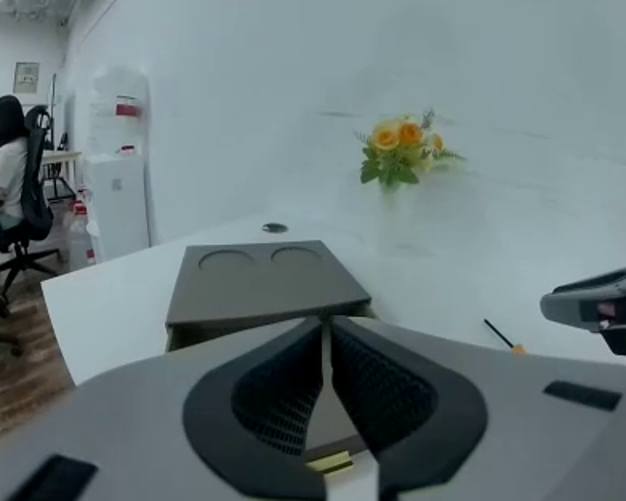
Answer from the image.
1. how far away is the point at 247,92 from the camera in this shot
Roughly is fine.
About 65 centimeters
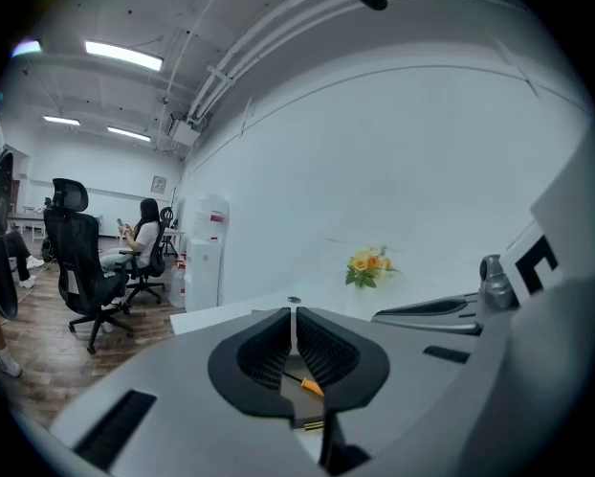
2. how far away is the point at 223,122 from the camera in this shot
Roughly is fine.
About 192 centimeters
